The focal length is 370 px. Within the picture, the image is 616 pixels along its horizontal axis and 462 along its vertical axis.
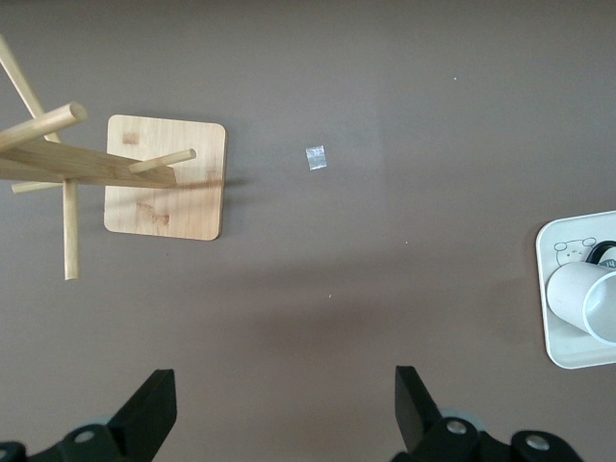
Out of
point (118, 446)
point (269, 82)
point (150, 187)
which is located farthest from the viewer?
point (269, 82)

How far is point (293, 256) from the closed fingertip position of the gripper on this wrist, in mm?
370

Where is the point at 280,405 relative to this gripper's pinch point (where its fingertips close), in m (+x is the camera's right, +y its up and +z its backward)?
(-0.035, -0.191, -0.389)

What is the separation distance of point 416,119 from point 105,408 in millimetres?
621

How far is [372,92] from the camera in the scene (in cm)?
51.2

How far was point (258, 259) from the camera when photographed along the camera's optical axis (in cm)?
53.4

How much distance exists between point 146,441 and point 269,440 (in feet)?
1.63

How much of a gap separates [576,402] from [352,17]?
0.64 meters

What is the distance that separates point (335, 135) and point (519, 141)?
0.842 feet

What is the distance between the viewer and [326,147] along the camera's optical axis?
51.9cm

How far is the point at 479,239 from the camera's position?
1.734 feet

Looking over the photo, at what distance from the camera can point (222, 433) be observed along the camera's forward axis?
55.7cm

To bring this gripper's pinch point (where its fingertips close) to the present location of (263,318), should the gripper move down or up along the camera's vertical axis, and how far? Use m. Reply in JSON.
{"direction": "down", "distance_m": 0.058}

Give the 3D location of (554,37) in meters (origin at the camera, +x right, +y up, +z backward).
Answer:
(0.332, 0.270, -0.504)

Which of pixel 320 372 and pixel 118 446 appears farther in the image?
pixel 320 372

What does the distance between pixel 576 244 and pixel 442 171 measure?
0.22m

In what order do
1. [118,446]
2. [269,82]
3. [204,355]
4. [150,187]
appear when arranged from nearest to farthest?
1. [118,446]
2. [150,187]
3. [269,82]
4. [204,355]

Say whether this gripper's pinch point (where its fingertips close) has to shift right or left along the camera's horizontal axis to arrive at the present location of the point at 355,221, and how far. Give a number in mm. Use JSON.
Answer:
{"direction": "right", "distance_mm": 73}

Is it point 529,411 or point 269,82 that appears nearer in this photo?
point 269,82

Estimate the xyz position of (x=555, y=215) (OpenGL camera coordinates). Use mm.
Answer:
(347, 29, -525)

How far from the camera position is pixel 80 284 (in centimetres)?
53.9

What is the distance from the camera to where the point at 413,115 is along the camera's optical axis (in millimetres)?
515

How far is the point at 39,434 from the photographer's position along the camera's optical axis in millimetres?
560

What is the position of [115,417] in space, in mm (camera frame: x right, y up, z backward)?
(-61, -56, -115)

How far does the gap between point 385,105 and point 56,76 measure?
1.504 feet

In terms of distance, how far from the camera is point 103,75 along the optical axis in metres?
0.51

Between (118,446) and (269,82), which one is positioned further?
(269,82)
